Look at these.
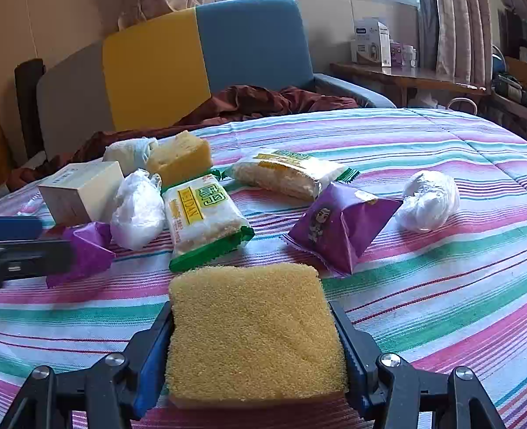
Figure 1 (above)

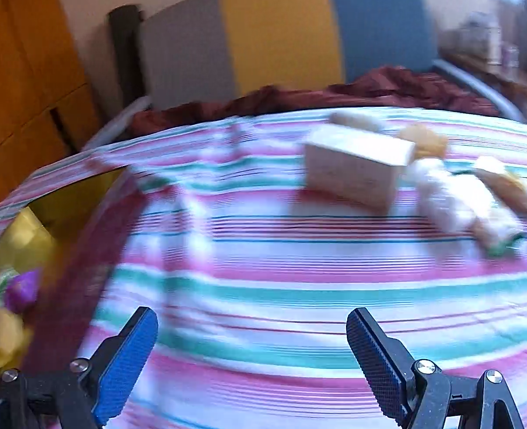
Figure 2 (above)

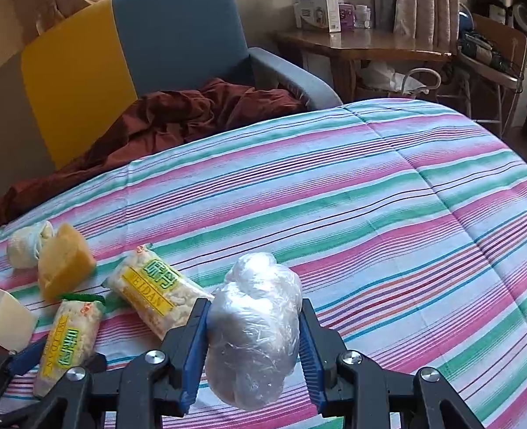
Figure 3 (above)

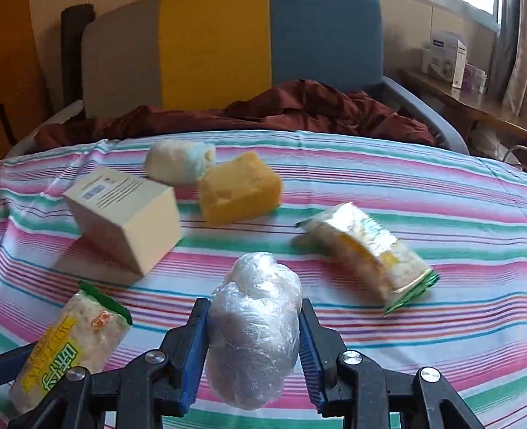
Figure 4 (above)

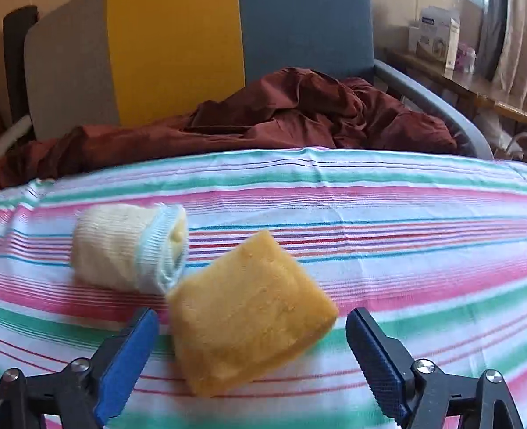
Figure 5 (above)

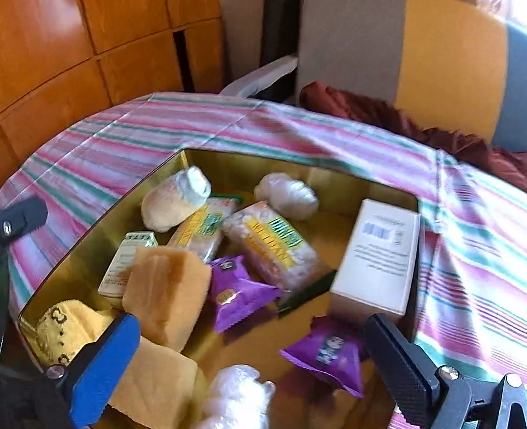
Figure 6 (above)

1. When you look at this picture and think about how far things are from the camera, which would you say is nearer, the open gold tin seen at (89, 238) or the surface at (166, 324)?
surface at (166, 324)
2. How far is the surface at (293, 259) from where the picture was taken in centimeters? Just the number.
21.2
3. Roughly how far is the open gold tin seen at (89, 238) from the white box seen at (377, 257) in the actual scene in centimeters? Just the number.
24.4
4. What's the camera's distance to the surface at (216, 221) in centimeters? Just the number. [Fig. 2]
25.1
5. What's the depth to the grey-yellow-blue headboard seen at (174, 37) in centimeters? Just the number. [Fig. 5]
56.8
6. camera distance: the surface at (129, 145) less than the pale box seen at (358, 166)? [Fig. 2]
No.
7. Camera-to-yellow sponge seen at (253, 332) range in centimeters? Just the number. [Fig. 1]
8.4
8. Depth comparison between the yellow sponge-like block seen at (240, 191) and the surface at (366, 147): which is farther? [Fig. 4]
surface at (366, 147)
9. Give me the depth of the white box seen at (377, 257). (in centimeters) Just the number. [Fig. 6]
17.2
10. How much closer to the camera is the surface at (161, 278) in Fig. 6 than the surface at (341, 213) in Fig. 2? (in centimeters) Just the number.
6.3
